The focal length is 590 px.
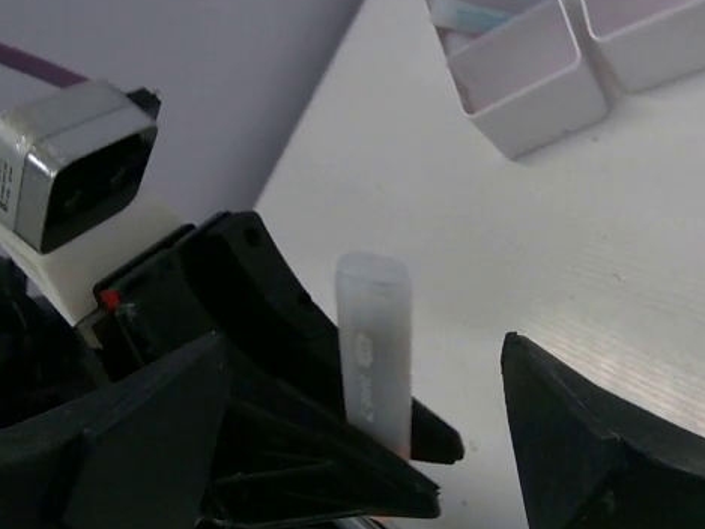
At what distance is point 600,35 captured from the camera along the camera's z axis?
40.3 centimetres

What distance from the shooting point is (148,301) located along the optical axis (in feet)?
0.617

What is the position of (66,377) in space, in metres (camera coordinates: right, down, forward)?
(-0.114, 0.046, 0.241)

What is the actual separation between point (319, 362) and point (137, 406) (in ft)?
0.413

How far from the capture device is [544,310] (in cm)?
42.7

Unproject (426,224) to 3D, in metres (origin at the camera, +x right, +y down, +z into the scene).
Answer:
(0.066, -0.035, 0.528)

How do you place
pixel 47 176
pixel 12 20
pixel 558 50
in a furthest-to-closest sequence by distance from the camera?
pixel 12 20, pixel 558 50, pixel 47 176

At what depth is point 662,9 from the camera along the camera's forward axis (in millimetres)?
419

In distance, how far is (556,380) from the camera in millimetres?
105

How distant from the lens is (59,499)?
7.6 cm

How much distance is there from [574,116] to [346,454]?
35.5 cm

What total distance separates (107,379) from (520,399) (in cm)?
13.3

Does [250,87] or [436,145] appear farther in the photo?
[250,87]

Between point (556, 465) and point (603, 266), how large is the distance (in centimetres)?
34.4

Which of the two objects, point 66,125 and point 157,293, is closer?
point 66,125

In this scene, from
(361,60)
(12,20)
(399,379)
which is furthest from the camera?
(361,60)

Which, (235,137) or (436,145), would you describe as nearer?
(436,145)

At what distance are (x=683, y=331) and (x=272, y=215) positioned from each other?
446mm

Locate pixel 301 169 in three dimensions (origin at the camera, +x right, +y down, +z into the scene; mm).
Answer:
(-57, -108, 674)

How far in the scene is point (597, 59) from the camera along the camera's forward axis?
18.03 inches

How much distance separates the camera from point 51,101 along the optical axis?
169mm

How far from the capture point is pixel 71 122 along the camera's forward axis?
0.551 ft

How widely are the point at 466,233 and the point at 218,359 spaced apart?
0.378m
